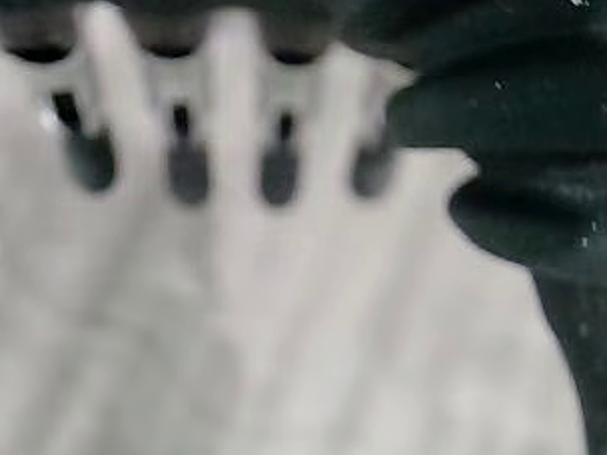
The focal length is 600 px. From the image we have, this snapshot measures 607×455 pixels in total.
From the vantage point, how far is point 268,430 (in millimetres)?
555

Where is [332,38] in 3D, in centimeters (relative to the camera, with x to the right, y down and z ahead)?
(0.5, -3.3, 11.7)

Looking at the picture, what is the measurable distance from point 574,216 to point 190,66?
0.310 feet

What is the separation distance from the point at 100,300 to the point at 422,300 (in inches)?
12.43

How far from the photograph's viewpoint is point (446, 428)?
1.939 ft

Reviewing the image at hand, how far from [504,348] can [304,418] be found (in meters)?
0.211

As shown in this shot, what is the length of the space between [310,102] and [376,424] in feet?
1.606

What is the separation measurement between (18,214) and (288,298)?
0.903 feet

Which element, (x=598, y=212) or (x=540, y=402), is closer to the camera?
(x=598, y=212)

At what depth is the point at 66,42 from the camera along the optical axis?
113 mm

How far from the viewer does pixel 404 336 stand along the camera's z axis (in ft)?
1.981

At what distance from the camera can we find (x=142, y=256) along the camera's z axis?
57.1 cm

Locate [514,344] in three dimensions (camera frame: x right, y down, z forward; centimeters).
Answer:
(20.6, 11.8, 62.6)

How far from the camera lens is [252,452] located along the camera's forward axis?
1.797 ft

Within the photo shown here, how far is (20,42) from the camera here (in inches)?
4.24

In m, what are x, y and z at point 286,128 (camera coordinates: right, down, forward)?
(-0.005, -0.024, 0.154)

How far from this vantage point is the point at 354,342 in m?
0.592

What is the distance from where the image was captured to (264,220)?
1.975 feet

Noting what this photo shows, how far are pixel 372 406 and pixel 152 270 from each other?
0.250 metres
